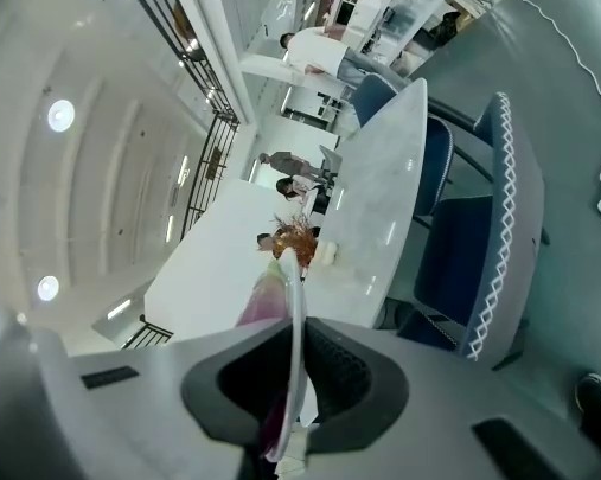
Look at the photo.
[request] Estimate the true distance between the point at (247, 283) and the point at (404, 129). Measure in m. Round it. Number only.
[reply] 3.86
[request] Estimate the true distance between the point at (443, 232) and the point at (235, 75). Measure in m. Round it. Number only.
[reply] 3.77
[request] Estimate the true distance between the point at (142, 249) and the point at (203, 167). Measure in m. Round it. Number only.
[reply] 4.51
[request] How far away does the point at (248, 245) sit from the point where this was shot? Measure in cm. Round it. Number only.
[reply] 357
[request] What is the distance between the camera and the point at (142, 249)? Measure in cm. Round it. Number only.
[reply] 605
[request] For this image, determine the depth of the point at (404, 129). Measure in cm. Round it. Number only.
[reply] 39
